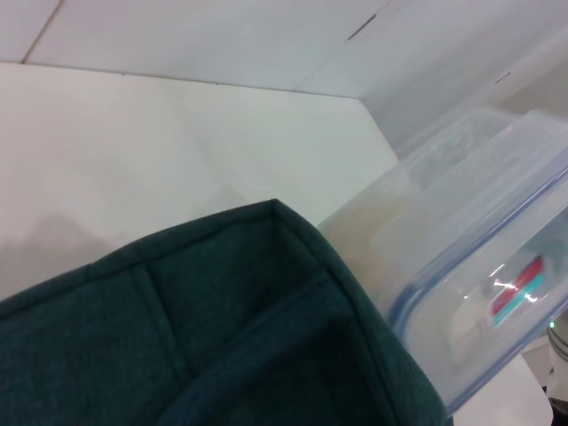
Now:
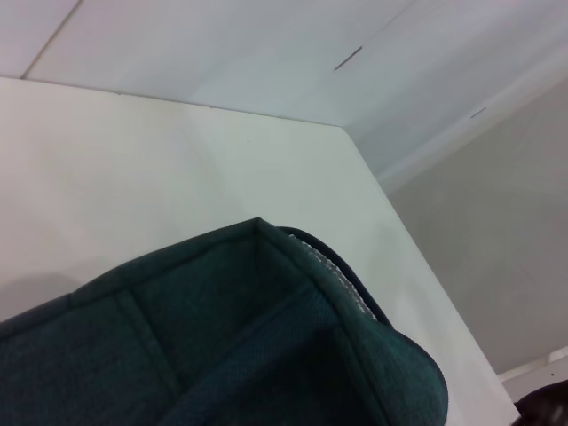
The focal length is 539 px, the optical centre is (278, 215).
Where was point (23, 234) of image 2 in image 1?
[27, 223]
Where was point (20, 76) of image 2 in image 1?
[20, 61]
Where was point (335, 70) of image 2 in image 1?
[346, 40]
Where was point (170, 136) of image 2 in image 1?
[177, 116]
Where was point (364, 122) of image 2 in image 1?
[380, 92]
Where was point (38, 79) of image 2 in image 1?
[38, 62]
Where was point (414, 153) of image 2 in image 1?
[435, 121]
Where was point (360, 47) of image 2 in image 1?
[373, 15]
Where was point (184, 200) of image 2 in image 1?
[191, 181]
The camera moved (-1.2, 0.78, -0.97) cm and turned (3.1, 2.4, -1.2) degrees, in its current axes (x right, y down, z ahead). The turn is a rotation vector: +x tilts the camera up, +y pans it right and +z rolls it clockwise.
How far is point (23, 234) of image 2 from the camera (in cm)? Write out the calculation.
Same point in image 1: (27, 223)
Lens distortion: small
Without the rotation = (27, 223) rotated by (-3.1, -2.4, 1.2) degrees = (-2, 247)
Disparity in x = -2 - 23 = -25 px
Pixels from centre = -2 - 278 = -280 px
Depth = (focal length · move right - pixels from centre · move ahead) / disparity = (539 · (-1.2) - (-280) · (-0.97)) / (-25) = (-646.8 - 271.6) / (-25) = -918.4 / (-25) = 36.7 cm
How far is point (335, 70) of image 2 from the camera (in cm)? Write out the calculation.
Same point in image 1: (346, 40)
Lens distortion: small
Without the rotation = (346, 40) rotated by (-3.1, -2.4, 1.2) degrees = (326, 74)
Disparity in x = 326 - 335 = -9 px, too small to triangulate
Depth by eye ≈ 68.4 cm
